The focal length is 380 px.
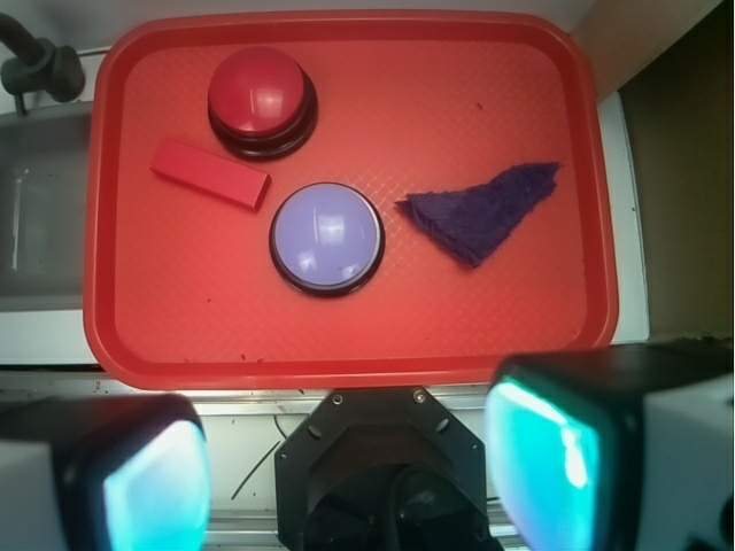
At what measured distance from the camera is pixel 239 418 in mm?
287

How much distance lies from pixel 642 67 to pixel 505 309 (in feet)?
0.66

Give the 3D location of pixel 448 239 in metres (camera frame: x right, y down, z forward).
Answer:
(0.076, -0.032, 0.290)

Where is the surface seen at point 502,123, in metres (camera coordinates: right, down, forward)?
(0.127, -0.130, 0.307)

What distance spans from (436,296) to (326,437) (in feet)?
0.43

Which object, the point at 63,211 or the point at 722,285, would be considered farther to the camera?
the point at 63,211

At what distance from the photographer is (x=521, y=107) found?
30.9cm

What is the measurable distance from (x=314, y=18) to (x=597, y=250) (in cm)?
29.7

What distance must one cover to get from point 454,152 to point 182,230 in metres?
0.23

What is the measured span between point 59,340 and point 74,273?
0.06 meters

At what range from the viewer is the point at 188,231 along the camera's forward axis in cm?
29.5

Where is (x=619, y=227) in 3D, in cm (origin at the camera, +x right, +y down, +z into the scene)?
(22.7, -4.5, 30.5)

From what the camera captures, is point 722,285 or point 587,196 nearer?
point 722,285

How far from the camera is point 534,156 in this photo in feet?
1.00

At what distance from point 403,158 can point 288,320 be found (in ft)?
0.52

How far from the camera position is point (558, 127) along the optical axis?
308mm

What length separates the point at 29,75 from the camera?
0.892ft

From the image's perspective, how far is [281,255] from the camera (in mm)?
271

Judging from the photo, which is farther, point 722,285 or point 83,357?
point 83,357

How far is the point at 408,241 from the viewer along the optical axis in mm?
297

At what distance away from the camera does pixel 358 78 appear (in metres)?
0.31
